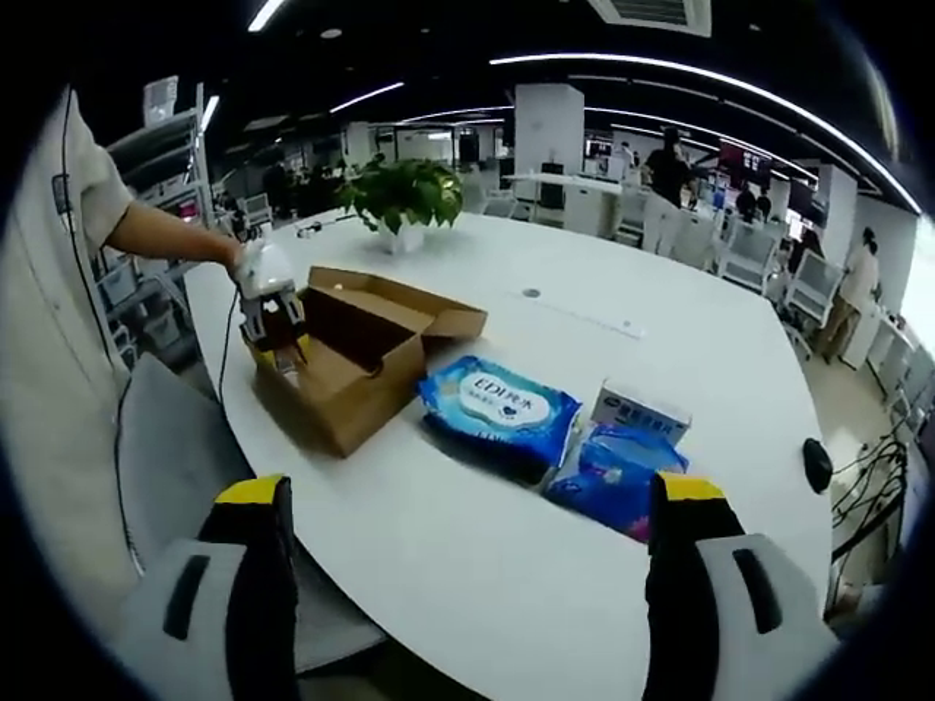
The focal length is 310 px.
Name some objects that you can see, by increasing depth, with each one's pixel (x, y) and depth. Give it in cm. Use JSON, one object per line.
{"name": "blue wet wipes pack", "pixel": [609, 481], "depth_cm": 24.1}
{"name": "small white box", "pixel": [617, 403], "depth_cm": 31.8}
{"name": "blue wet wipes pack", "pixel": [506, 415], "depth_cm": 32.1}
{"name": "brown cardboard box", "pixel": [361, 359], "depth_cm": 47.1}
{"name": "green potted plant", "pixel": [396, 200], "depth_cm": 74.6}
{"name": "gray chair", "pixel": [631, 202], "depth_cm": 253.7}
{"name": "gray chair", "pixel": [498, 203], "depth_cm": 285.9}
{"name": "gray chair", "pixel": [257, 211], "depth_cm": 410.2}

